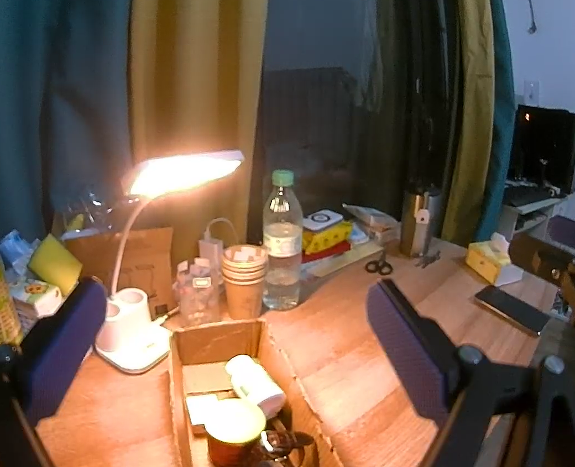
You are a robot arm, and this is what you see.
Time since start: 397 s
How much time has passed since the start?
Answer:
397 seconds have passed since the start.
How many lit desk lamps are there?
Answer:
One lamp
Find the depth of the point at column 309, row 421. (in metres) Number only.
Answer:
0.292
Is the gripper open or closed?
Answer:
The gripper is open.
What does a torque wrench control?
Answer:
How tightly a bolt is turned
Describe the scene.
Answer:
A wooden table by a curtained window holds a lit desk lamp, a clear bottle with a green cap, a stack of paper cups and an open cardboard box with items inside. Scissors, a metal flask, a tissue box and a dark phone-like object sit further to the right. Dark gripper fingers show at the sides of the view.
